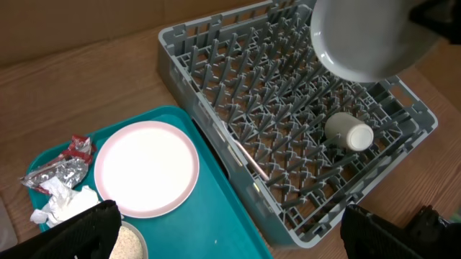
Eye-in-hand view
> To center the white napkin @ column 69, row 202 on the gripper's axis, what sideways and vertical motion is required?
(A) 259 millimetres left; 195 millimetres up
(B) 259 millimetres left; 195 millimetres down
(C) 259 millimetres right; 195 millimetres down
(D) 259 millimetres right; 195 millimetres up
B
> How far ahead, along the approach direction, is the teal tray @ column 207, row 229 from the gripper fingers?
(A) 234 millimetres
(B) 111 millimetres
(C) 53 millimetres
A
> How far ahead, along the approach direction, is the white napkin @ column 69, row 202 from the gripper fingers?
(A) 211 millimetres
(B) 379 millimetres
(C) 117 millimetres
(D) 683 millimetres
A
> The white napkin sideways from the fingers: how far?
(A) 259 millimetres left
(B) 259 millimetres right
A
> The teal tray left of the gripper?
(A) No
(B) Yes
B
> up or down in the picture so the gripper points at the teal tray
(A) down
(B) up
A
